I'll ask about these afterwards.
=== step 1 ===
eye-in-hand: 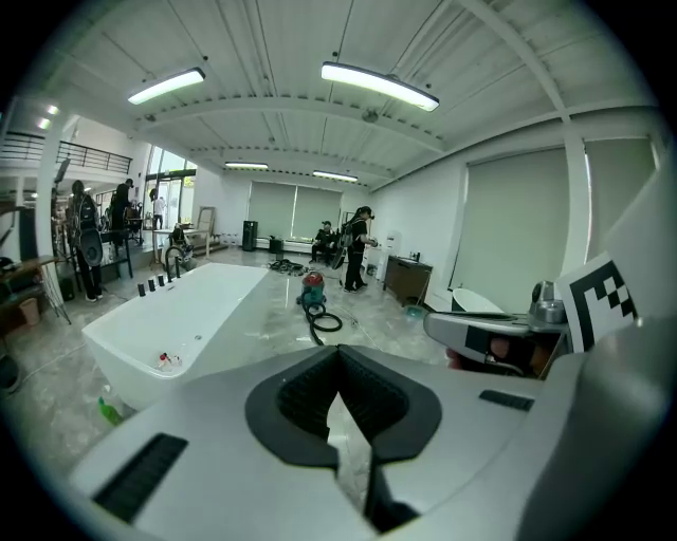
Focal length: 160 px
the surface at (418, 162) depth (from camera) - 9.7 feet
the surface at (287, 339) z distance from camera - 4.9 feet
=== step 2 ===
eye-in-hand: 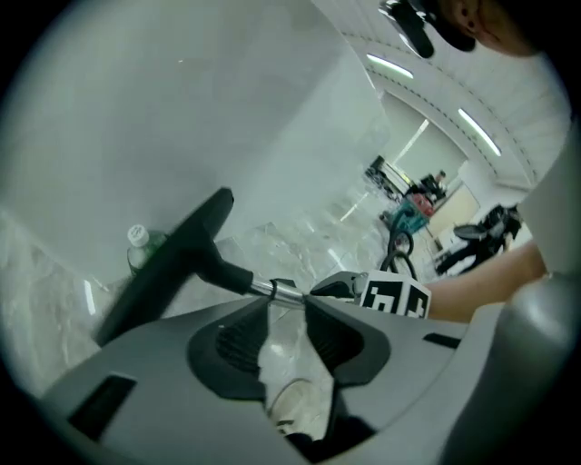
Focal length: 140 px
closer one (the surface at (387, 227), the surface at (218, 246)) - The surface at (218, 246)
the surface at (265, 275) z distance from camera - 1.3 feet
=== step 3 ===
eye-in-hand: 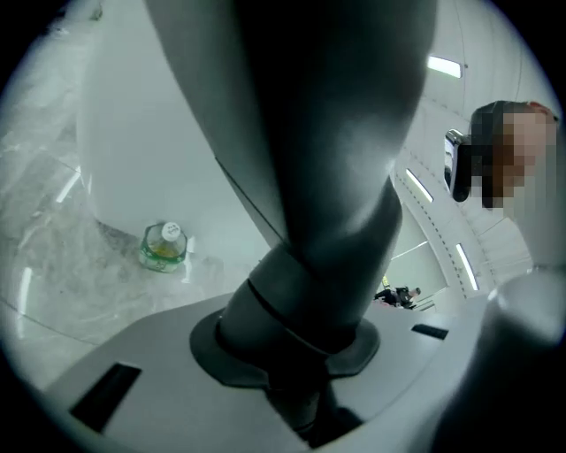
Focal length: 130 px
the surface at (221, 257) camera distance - 1.5 feet
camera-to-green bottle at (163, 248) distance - 0.7 feet
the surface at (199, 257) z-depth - 1.3 feet
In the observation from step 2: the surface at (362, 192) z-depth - 4.9 feet
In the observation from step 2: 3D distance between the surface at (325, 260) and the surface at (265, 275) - 0.9 feet
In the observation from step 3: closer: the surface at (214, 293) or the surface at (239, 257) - The surface at (214, 293)
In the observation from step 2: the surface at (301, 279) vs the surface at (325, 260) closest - The surface at (301, 279)
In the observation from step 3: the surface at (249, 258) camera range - 1.6 feet
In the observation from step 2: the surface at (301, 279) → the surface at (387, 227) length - 3.9 feet
